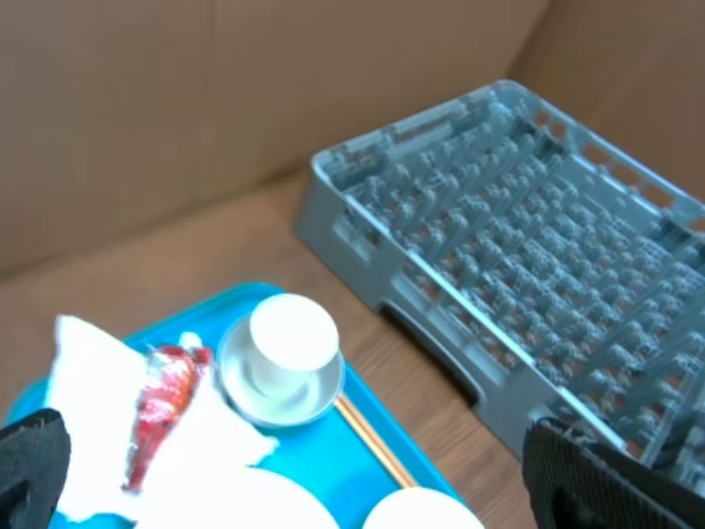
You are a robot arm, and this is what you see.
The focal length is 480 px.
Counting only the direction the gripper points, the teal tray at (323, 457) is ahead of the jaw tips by 25.6 centimeters.
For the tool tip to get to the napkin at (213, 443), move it 7.7 centimeters left, 26.1 centimeters down and 24.6 centimeters forward.
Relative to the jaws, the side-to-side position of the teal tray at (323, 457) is 2.4 centimeters right.
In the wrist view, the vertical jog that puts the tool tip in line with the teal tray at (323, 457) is 29.1 centimeters down.
